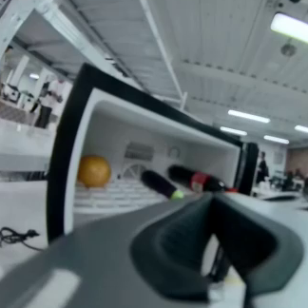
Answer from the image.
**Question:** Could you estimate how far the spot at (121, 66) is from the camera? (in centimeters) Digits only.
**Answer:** 139.7

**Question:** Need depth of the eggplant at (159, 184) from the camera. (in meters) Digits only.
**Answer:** 0.350

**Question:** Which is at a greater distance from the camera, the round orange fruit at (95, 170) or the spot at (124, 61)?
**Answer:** spot at (124, 61)

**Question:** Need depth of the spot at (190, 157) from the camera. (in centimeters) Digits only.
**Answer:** 50.4

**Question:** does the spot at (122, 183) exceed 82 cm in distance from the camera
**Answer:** nope

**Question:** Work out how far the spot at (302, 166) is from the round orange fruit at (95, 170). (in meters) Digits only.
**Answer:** 6.893

